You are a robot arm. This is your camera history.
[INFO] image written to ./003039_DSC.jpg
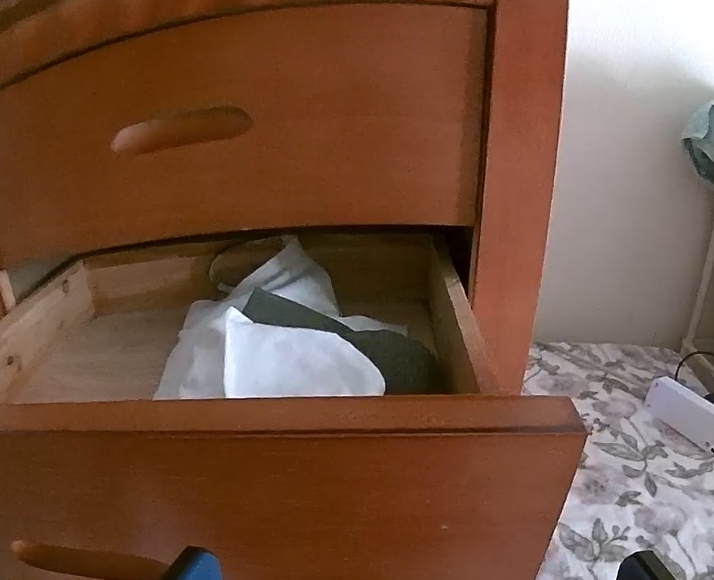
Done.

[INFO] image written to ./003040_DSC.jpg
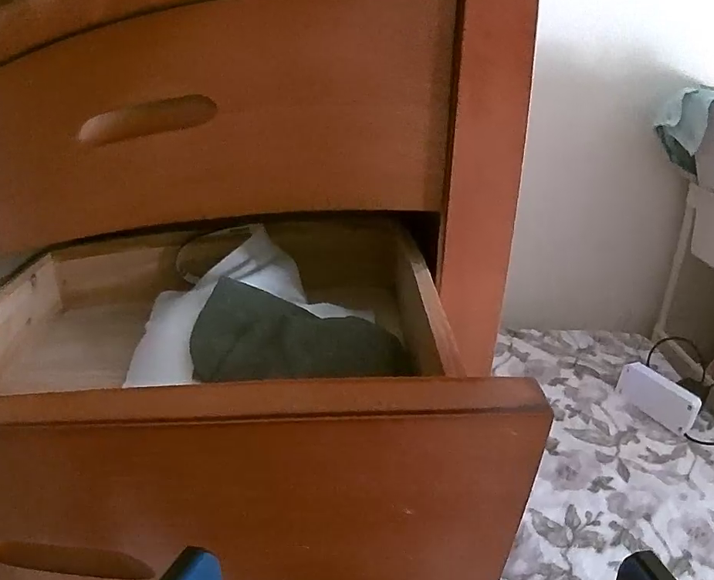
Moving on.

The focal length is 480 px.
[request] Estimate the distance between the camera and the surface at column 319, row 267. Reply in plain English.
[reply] Roughly 41.9 cm.
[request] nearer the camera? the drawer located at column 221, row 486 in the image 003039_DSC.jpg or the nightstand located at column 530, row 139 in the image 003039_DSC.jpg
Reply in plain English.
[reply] The drawer is closer.
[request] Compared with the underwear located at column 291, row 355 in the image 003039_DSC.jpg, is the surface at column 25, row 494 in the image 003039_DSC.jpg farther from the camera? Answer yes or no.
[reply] No.
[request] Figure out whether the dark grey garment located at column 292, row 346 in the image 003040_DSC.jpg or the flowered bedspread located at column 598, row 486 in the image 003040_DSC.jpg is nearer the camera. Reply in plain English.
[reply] Should be the dark grey garment.
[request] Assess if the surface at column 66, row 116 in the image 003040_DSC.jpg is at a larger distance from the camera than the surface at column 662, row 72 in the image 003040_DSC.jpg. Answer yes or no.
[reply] No.
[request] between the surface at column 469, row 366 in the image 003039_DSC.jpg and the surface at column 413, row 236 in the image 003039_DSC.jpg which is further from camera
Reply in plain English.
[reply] The farther one is the surface at column 413, row 236 in the image 003039_DSC.jpg.
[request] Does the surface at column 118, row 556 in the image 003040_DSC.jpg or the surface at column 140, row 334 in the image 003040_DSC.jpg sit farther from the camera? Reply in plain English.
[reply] Looks like the surface at column 140, row 334 in the image 003040_DSC.jpg.
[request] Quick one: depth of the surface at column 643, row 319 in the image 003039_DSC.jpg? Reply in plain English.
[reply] About 68.7 cm from the camera.
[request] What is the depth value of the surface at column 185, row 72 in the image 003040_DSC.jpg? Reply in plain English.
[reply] Looks like 25.9 cm.
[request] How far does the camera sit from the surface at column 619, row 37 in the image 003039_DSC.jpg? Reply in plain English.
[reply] Roughly 54.0 cm from the viewpoint.
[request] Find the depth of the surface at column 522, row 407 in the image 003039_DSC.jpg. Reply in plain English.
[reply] It's roughly 12.5 cm from the lens.
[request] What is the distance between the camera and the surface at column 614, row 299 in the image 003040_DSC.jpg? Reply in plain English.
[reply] Its depth is about 70.9 cm.
